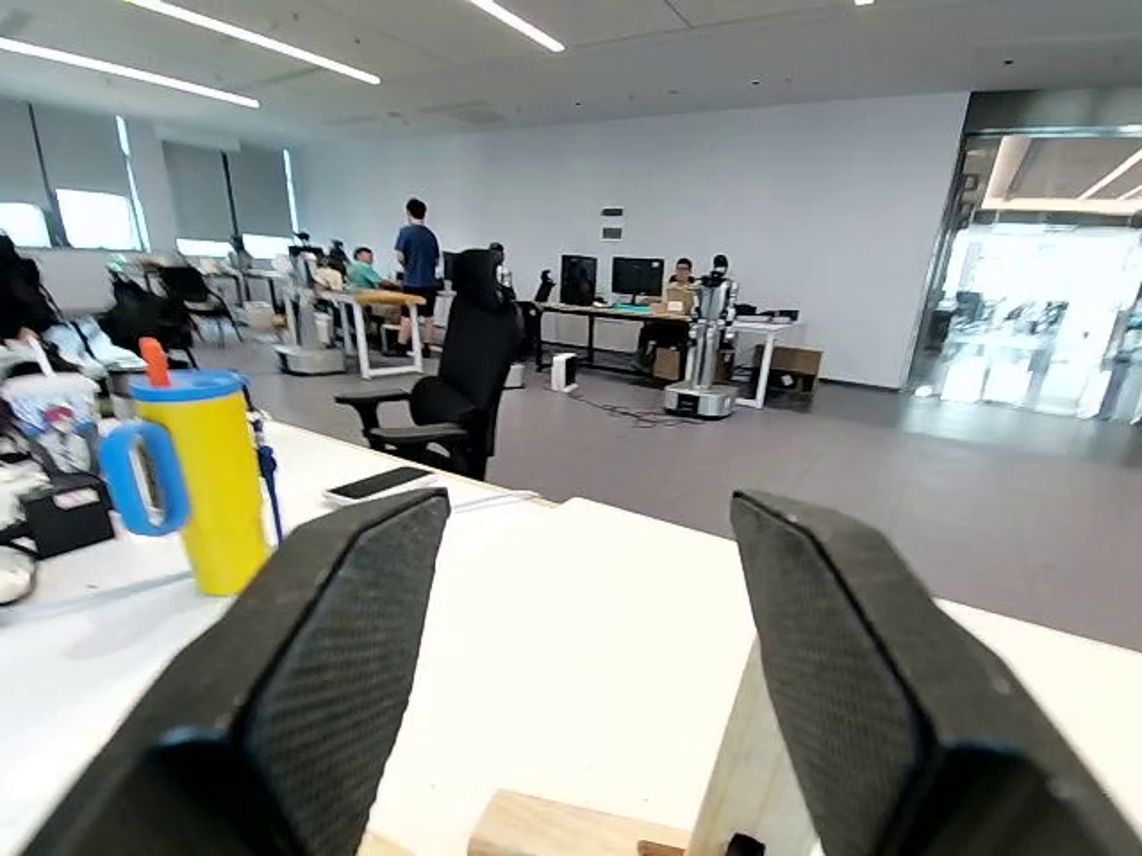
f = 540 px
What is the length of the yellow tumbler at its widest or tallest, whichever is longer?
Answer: The true length of the yellow tumbler, not its pixel size, is 17.9 cm.
